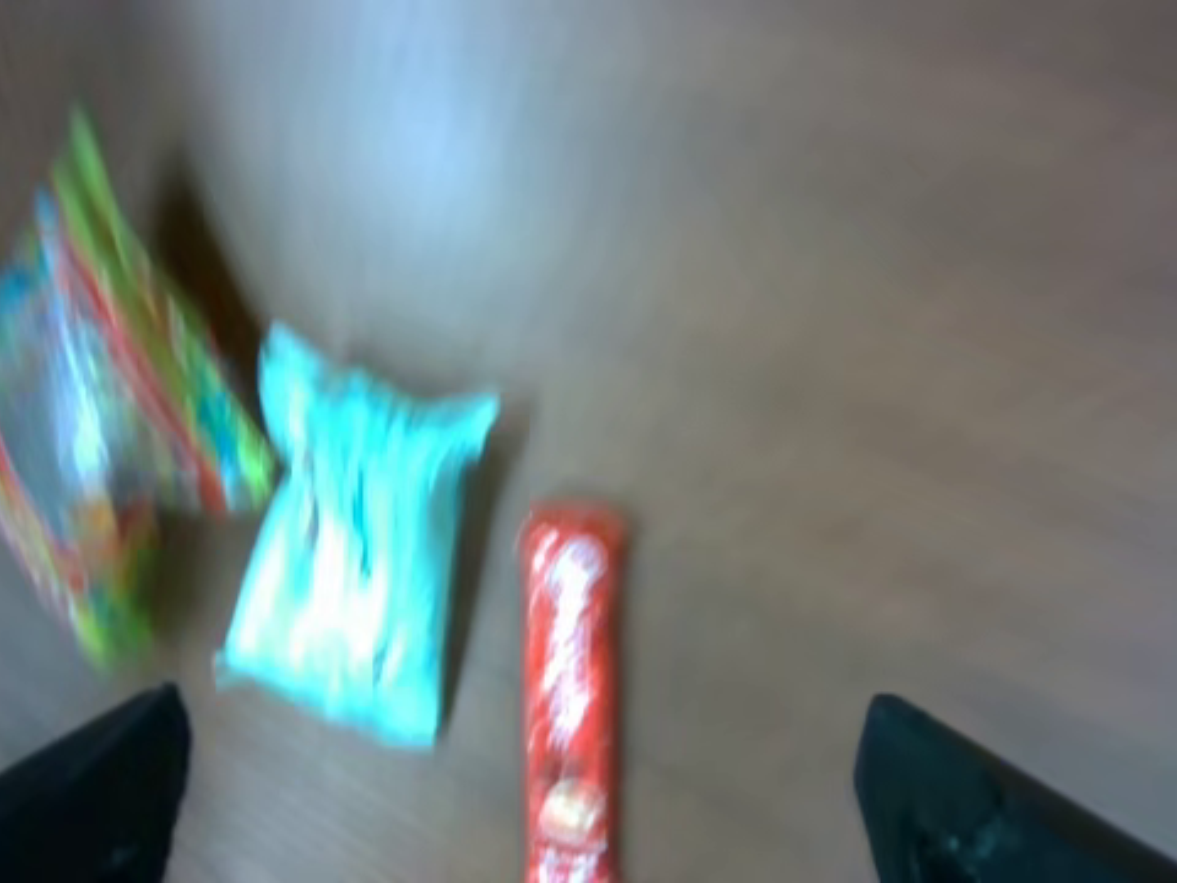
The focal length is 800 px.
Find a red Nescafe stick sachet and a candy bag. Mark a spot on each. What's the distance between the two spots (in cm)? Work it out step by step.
Red Nescafe stick sachet: at (575, 535), depth ≈ 25.0 cm
Candy bag: at (101, 430), depth ≈ 26.6 cm
Difference across the image ≈ 16.1 cm
Depth difference = 26.6 - 25.0 = 1.6 cm
Straight-line distance = √(difference across the image² + depth difference²) = √(16.1² + 1.6²) = 16.2 cm
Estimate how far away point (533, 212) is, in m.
0.251
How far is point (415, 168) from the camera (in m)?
0.264
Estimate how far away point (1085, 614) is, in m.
0.208
